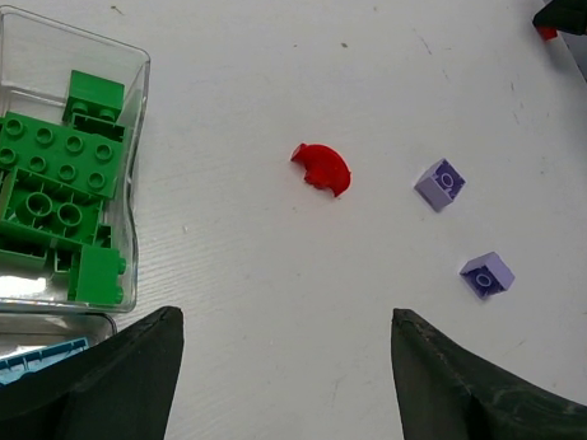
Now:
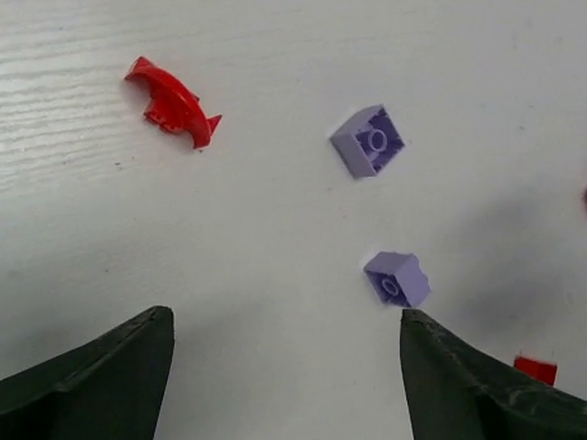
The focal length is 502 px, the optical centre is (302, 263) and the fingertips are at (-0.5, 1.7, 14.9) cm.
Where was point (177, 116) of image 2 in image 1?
[328, 173]
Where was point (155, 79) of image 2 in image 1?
[314, 151]
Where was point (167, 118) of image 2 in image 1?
[320, 177]
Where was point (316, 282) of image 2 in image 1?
[429, 284]
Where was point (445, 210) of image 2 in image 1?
[505, 229]
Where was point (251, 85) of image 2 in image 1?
[360, 159]
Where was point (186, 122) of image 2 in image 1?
[332, 177]
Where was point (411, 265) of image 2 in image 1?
[495, 259]
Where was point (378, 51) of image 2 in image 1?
[430, 131]
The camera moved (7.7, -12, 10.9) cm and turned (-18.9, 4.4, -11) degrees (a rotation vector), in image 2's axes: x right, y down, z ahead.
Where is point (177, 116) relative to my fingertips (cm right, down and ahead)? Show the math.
Same point in image 1: (328, 173)
Lens distortion: small
With the camera's turn undone = (328, 173) rotated by (18.9, -4.4, 11) degrees = (326, -10)
Shift in x = 326 - 177 = 149 px
Pixels from centre = 326 - 302 = 24 px
Depth = (focal length · move right - pixels from centre · move ahead) / shift = (502 · 7.7 - 24 · 10.9) / 149 = (3865.4 - 261.6) / 149 = 3603.8 / 149 = 24.2 cm
Right of the camera = (x - centre x) · depth / focal length = (177 - 302) · 24.2 / 502 = -6.0 cm
Down from the camera = (y - centre y) · depth / focal length = (116 - 263) · 24.2 / 502 = -7.1 cm
Offset = (right, down, depth) - fingertips = (-6.0, -7.1, 24.2) - (-0.5, 1.7, 14.9) = (-5.5, -8.8, 9.3) cm
Would closing now pinch that exact spot? no
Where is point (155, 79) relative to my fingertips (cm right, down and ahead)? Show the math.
Same point in image 1: (314, 151)
Lens distortion: small
With the camera's turn undone = (314, 151) rotated by (18.9, -4.4, 11) degrees = (316, -42)
Shift in x = 316 - 155 = 161 px
Pixels from centre = 316 - 302 = 14 px
Depth = (focal length · move right - pixels from centre · move ahead) / shift = (502 · 7.7 - 14 · 10.9) / 161 = (3865.4 - 152.6) / 161 = 3712.8 / 161 = 23.1 cm
Right of the camera = (x - centre x) · depth / focal length = (155 - 302) · 23.1 / 502 = -6.8 cm
Down from the camera = (y - centre y) · depth / focal length = (79 - 263) · 23.1 / 502 = -8.5 cm
Offset = (right, down, depth) - fingertips = (-6.8, -8.5, 23.1) - (-0.5, 1.7, 14.9) = (-6.3, -10.2, 8.2) cm
Would closing now pinch that exact spot? no
